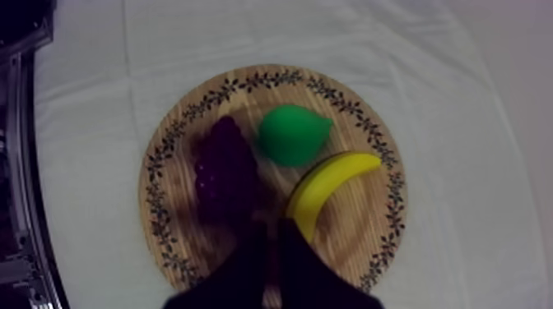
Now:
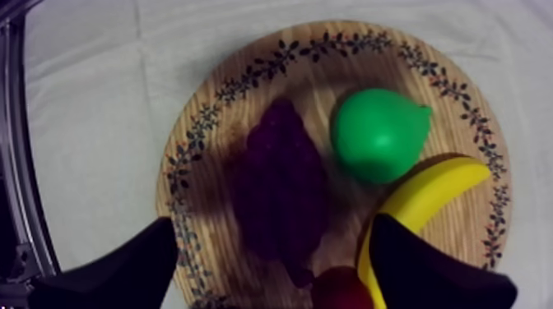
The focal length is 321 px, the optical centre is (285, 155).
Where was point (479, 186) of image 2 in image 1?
[375, 173]
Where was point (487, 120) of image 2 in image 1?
[377, 126]
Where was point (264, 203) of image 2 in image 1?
[215, 177]
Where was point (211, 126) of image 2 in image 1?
[179, 135]
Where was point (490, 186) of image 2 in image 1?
[385, 173]
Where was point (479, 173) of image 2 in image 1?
[370, 161]
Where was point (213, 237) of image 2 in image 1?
[179, 214]
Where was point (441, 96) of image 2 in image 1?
[339, 112]
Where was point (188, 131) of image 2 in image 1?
[163, 138]
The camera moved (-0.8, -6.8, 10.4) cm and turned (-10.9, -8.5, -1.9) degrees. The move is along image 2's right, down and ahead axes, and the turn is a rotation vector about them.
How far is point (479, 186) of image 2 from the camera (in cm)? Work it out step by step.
Match in image 1: (375, 173)
Lens distortion: too large to triangulate
Depth by eye ≈ 23.8 cm
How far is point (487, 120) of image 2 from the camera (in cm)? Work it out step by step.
Match in image 1: (377, 126)
Lens distortion: too large to triangulate
Depth by eye ≈ 23.5 cm
